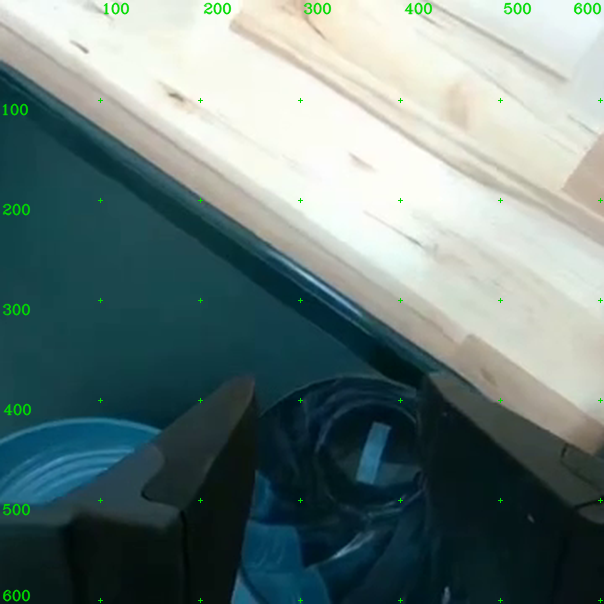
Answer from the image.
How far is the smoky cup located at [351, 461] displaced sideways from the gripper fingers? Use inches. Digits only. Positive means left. -1.0
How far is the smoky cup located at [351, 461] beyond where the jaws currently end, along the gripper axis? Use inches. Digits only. 5.7
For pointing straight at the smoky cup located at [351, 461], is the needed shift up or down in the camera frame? down
